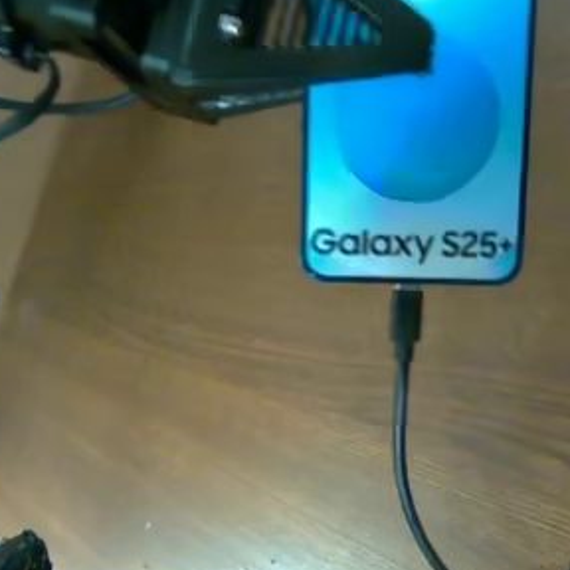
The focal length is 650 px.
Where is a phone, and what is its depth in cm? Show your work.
Pixel: (418, 137)
Edges: (305, 127), (526, 134)
Span in the image = sqrt((526 - 305)^2 + (134 - 127)^2) = 221 px
Real span: about 7.3 cm
Distance = focal length * real span / span in the image = 650 * 7.3 / 221 = 21.5 cm
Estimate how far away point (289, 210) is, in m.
0.45
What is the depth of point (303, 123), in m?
0.22
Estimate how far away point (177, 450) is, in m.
0.48
